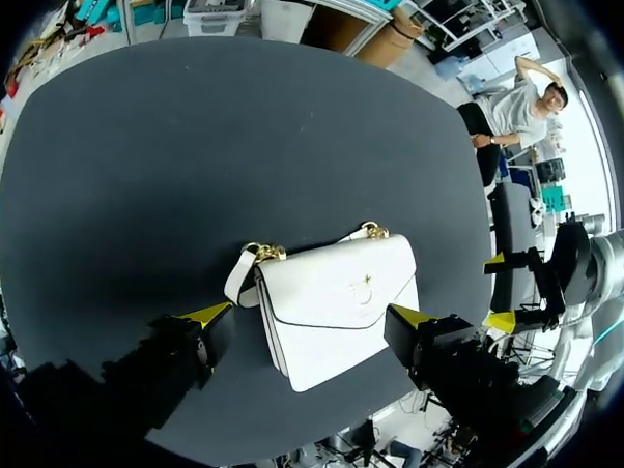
Work out how far the bag @ (337, 306) is from the camera's viewpoint. Roughly is fine. -> about 21 cm
Guess how far the spot at (251, 309) is from the lens. Roughly is fine. -> about 23 cm
Find out if the spot at (430, 294) is farther than 56 cm from the camera -> no
By what amount is the spot at (230, 84) deeper than the spot at (149, 319)? Roughly is fine. -> about 5 cm
Farther one, the spot at (427, 253) or the spot at (404, 407)? -> the spot at (404, 407)
